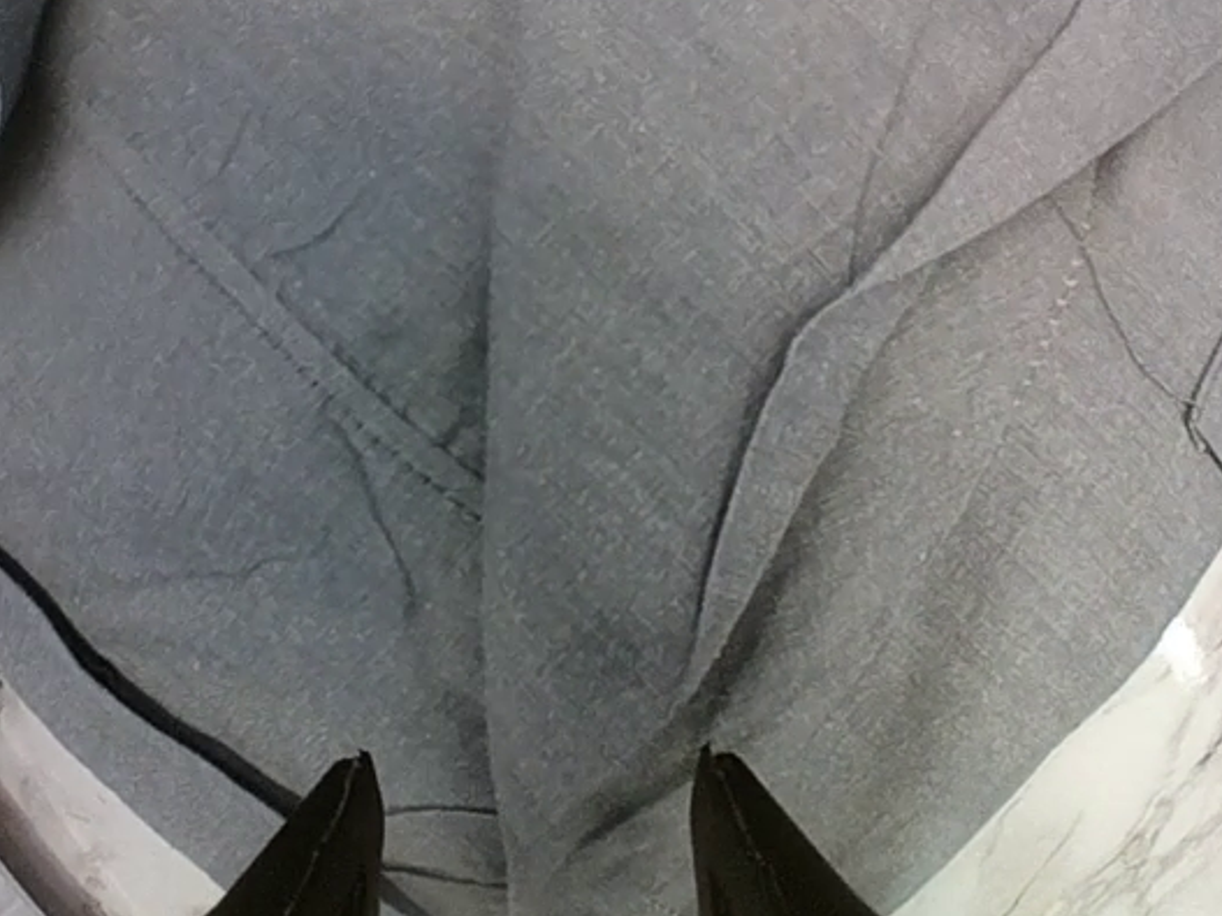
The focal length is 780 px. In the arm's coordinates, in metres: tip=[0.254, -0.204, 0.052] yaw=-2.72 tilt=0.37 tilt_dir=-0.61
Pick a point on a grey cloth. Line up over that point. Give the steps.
Grey cloth: pixel (539, 328)
Going straight down, the gripper lands at: (570, 694)
Gap right in the picture: about -0.004 m
Gap up in the picture: about 0.059 m
Picture right, in the arm's axes = (cos(yaw), sin(yaw)) = (cos(-2.72), sin(-2.72)) = (-0.912, -0.409)
Picture up, in the arm's axes = (-sin(yaw), cos(yaw)) = (0.409, -0.912)
Move = gap right * picture right + gap up * picture up = -0.004 * (-0.912, -0.409) + 0.059 * (0.409, -0.912) = (0.028, -0.052) m
New position = tip + move = (0.254, -0.204) + (0.028, -0.052) = (0.282, -0.256) m
Length of the move = sqrt(0.028^2 + (-0.052)^2) = 0.059 m
Lined up to begin with (within 0.02 m)? 0.059 >= 0.02, so no
